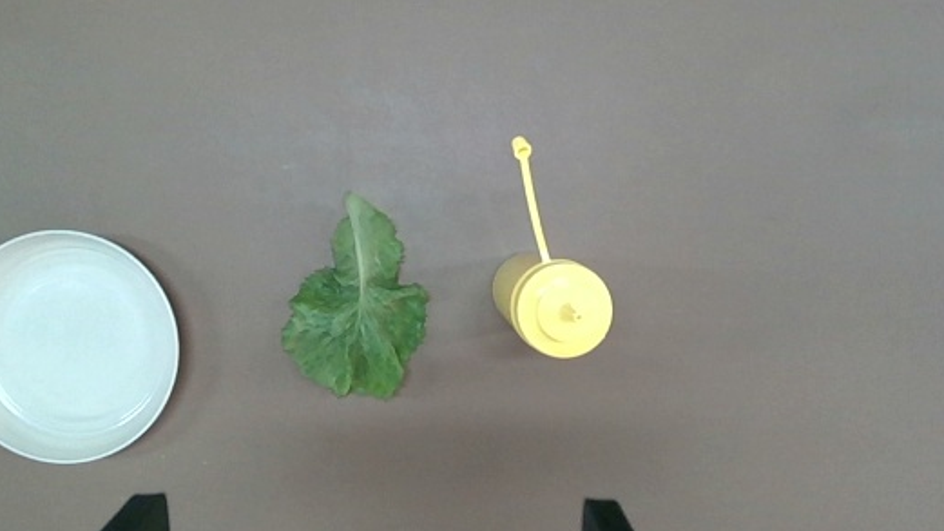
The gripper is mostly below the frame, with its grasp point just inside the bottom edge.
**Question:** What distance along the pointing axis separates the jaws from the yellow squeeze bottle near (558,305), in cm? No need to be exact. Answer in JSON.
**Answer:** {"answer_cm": 28}

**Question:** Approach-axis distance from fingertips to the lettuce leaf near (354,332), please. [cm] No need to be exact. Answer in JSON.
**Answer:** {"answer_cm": 43}

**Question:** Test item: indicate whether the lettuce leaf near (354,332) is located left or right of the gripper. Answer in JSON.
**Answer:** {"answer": "left"}

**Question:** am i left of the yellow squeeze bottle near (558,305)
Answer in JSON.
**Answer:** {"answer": true}

